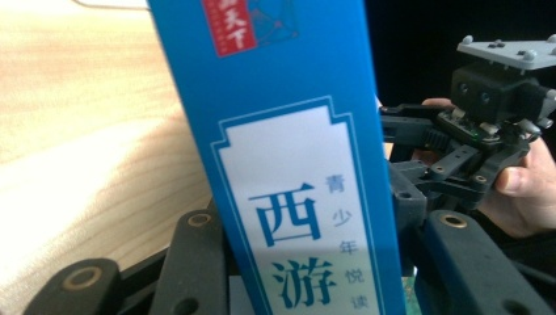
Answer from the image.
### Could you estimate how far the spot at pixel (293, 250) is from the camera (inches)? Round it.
3 inches

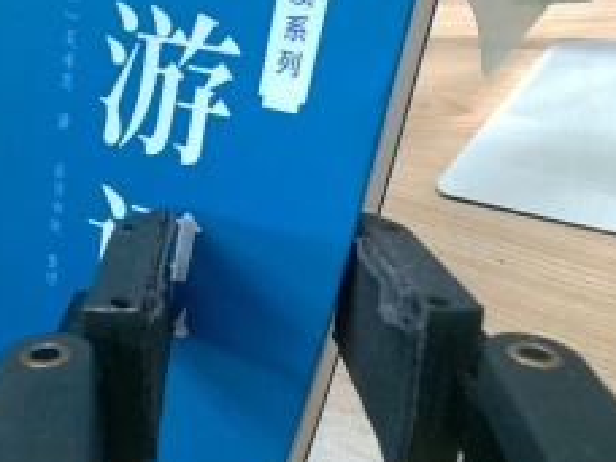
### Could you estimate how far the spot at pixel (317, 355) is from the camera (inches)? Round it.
4 inches

